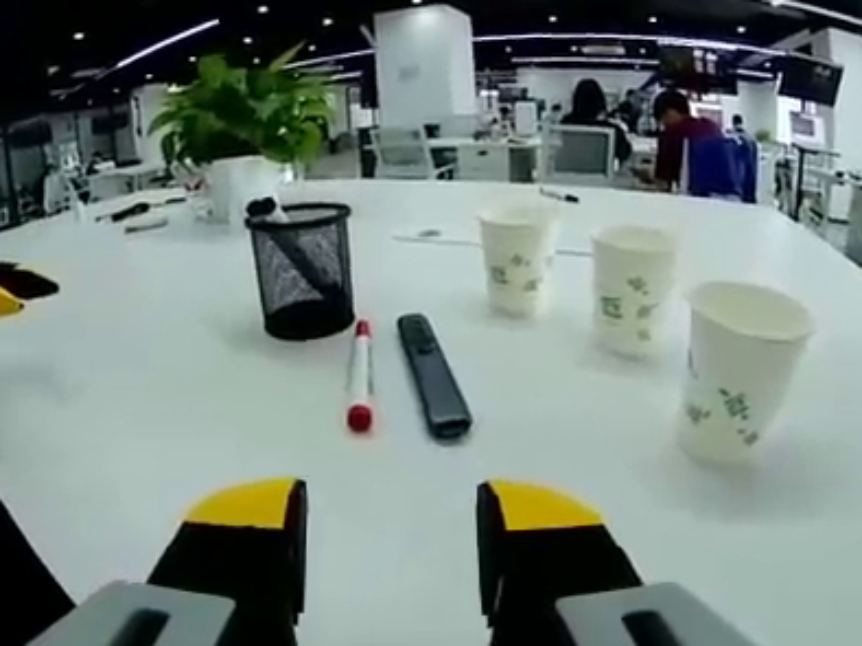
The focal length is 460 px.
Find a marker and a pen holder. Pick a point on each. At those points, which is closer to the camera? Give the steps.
Marker: at (357, 386), depth: about 28.3 cm
Pen holder: at (300, 250), depth: about 34.8 cm
Comparison: 28.3 < 34.8
Closer to the camera: marker
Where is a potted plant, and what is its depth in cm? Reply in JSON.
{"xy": [241, 123], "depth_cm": 76.0}
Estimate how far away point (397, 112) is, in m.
5.236
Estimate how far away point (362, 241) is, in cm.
65.6
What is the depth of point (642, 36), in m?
4.824
